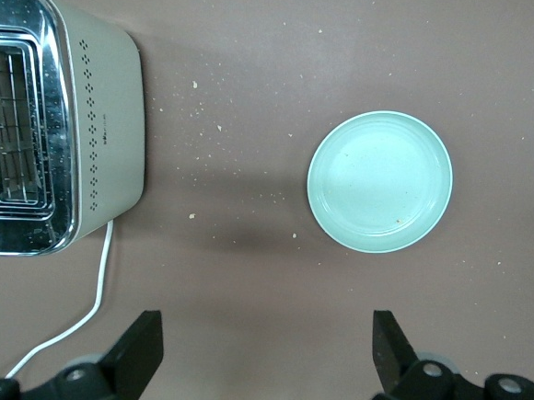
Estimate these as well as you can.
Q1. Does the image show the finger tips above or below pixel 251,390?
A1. Above.

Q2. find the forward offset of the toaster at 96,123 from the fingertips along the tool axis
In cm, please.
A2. Approximately 20.0 cm.

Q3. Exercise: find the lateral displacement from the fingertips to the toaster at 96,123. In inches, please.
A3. Left: 7.3 in.

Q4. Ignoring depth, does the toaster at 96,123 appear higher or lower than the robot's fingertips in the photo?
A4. Higher.

